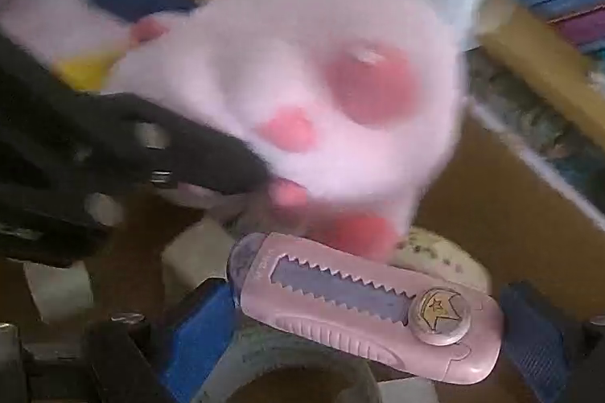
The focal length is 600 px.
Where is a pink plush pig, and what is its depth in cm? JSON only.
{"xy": [336, 76], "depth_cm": 14.4}
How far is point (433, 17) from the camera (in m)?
0.16
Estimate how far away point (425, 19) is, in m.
0.15
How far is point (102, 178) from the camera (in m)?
0.11
